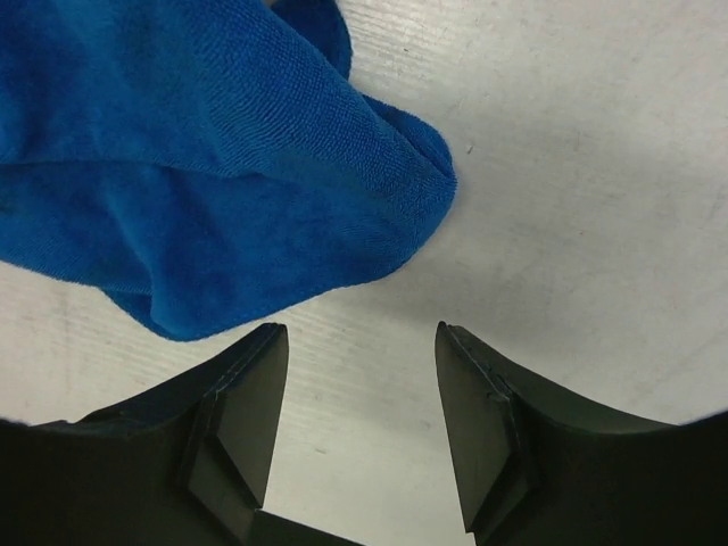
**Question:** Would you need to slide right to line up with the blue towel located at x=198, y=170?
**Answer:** nope

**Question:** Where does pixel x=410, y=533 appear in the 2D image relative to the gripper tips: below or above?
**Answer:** below

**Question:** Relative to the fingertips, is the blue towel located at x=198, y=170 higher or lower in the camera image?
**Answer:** higher

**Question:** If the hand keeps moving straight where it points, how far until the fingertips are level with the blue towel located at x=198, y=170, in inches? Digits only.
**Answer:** 2

